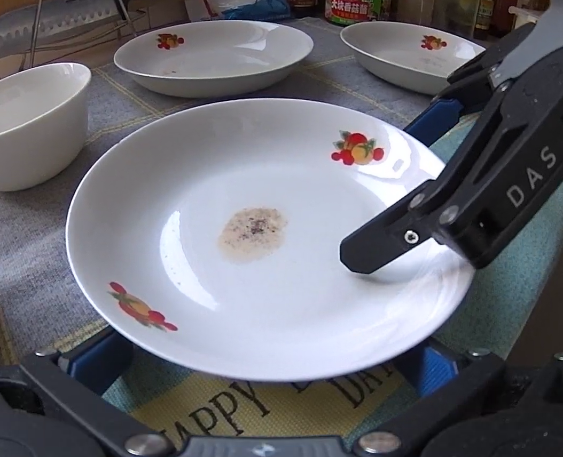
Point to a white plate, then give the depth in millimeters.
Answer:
[267,248], 187 millimeters

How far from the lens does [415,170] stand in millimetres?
202

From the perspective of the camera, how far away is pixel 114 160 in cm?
19.0

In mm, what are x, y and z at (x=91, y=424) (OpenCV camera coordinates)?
(-36, 38, 63)

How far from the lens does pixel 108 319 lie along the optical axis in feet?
0.387

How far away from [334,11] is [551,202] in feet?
1.346

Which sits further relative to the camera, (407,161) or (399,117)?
(399,117)

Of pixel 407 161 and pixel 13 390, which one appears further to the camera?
pixel 407 161

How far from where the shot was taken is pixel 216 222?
198 mm

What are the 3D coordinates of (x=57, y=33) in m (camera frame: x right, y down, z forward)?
(-0.239, -0.212, 0.343)

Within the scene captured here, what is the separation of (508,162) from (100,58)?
44.9 cm

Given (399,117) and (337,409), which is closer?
(337,409)

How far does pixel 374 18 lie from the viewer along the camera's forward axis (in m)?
0.491

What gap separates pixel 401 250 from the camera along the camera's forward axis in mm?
144

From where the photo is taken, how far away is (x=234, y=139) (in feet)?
0.760

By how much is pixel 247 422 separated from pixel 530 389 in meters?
0.095

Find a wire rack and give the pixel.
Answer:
[42,8]

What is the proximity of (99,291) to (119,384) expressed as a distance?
0.122 ft

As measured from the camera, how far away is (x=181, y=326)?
0.474 feet
